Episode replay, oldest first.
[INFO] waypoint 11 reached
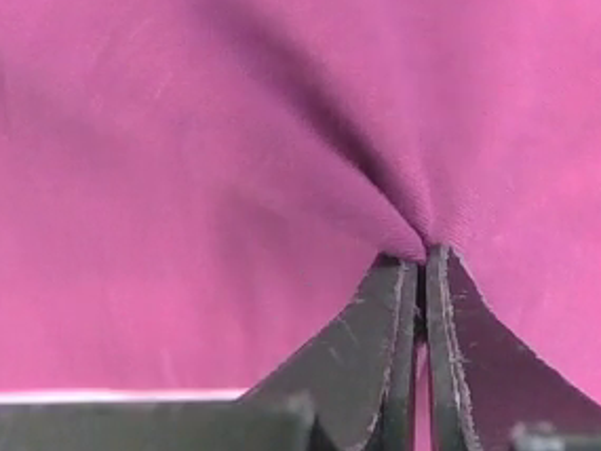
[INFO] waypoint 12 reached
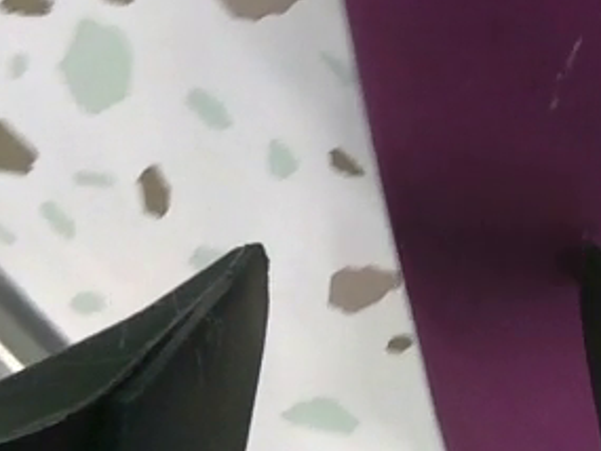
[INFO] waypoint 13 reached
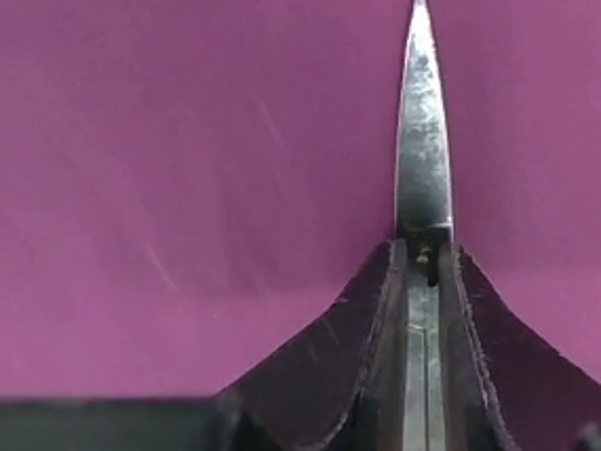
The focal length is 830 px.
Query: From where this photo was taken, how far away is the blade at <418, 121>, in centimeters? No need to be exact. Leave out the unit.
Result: 13
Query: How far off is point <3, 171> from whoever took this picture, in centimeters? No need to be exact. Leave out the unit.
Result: 14
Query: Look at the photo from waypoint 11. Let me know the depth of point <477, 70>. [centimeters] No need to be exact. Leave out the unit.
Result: 22
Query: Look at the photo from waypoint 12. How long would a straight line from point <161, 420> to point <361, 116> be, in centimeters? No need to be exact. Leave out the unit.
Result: 10
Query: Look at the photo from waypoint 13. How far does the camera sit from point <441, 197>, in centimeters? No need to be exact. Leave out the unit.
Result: 14
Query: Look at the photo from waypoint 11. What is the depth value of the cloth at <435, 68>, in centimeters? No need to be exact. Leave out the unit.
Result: 22
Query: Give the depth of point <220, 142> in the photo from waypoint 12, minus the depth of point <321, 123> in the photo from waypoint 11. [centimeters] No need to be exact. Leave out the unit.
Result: -3
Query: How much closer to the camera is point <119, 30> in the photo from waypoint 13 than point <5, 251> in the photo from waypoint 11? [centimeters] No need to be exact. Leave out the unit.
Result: 14
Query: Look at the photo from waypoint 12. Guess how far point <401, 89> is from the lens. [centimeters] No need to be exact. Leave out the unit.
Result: 16
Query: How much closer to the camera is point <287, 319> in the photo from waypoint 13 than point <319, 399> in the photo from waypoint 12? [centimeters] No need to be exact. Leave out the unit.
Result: 7
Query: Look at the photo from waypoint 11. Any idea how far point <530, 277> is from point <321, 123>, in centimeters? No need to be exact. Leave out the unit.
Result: 9
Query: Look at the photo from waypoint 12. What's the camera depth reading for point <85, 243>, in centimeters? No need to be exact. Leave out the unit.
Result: 23
